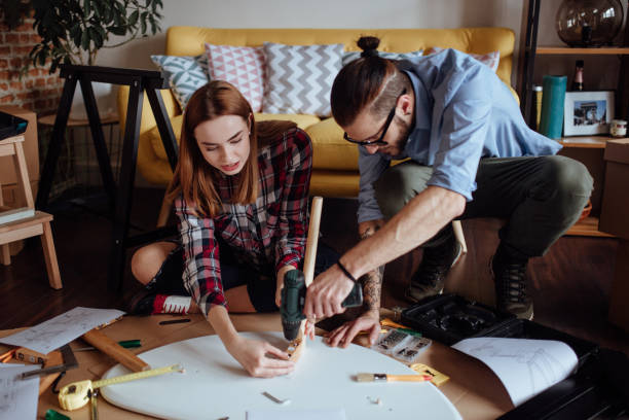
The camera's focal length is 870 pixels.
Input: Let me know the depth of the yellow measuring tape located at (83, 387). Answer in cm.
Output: Approximately 208.2 cm.
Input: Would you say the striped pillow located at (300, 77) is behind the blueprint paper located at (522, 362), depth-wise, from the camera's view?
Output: yes
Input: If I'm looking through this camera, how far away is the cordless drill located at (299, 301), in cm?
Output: Approximately 204.1 cm.
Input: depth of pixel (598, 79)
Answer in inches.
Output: 159.1 in.
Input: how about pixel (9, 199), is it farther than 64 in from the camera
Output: yes
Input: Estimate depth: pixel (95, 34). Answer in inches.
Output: Somewhere near 159.6 in.
